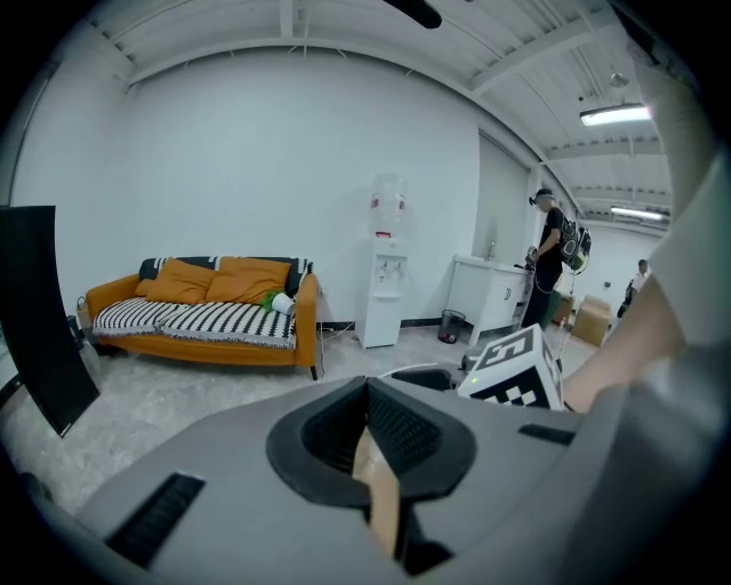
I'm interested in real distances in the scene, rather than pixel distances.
Prompt: How far are the spot at pixel x=234, y=253 and the spot at pixel x=506, y=238 from each other?
Response: Approximately 3.39m

Prompt: does the spot at pixel x=375, y=238 exceed 0.6m in distance from the camera
Answer yes or no.
Response: Yes

Prompt: How much farther into the scene does the spot at pixel x=508, y=225 lie than the spot at pixel x=251, y=209?
Response: Approximately 0.93m

Prompt: i need the depth for the spot at pixel x=319, y=337
Response: Approximately 1.48m

Prompt: Tell me the distance between the spot at pixel x=508, y=225 and the spot at pixel x=375, y=238.
Response: Approximately 2.38m

